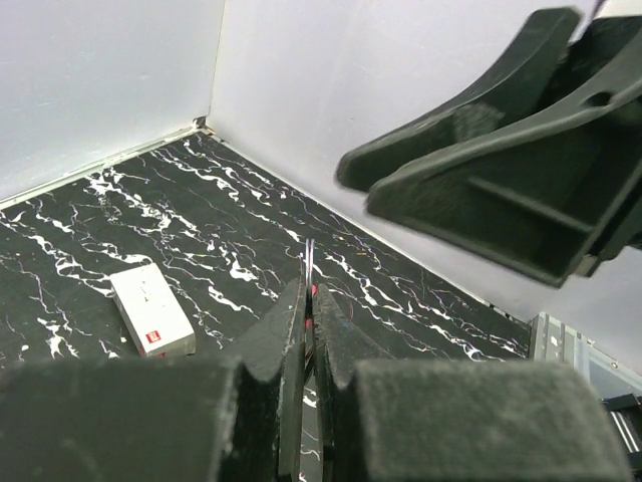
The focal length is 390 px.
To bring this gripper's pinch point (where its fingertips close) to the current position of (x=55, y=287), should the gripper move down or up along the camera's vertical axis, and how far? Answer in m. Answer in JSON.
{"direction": "down", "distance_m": 0.032}

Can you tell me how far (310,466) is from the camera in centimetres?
39.1

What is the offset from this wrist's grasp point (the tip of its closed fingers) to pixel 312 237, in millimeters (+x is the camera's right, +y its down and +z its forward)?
(0, -29, 499)

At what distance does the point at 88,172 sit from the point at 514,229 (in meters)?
0.628

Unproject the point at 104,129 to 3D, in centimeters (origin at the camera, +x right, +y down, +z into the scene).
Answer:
(-33.4, -18.3, 62.4)

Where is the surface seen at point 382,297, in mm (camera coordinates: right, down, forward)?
(104, 82, 595)

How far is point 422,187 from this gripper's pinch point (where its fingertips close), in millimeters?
57

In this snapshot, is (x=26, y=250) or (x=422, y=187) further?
(x=26, y=250)

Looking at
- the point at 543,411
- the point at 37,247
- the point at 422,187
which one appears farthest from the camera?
the point at 37,247

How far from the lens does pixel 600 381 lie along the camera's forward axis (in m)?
0.604

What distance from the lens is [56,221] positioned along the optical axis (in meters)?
0.516

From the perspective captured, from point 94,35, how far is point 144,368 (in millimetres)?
645

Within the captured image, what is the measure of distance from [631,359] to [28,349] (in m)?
0.854

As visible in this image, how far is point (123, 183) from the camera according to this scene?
609mm

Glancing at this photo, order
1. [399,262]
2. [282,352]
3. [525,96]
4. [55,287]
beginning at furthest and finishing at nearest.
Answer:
[399,262] > [55,287] > [525,96] > [282,352]

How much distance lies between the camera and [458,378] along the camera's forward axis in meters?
0.033

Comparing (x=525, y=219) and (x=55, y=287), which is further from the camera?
(x=55, y=287)

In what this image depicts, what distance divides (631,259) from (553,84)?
549 millimetres

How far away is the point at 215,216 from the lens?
0.614 meters

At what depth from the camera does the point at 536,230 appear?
0.152m

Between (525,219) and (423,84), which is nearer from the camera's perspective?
(525,219)

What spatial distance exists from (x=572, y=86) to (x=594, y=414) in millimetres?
173

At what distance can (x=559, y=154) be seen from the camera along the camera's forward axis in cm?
14.0

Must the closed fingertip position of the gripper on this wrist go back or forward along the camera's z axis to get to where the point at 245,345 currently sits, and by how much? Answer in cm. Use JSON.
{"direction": "back", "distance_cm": 6.3}

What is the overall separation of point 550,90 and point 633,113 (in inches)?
1.81

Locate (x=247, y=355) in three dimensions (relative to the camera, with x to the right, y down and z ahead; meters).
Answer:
(-0.014, 0.023, 0.080)

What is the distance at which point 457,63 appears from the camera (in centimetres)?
54.9
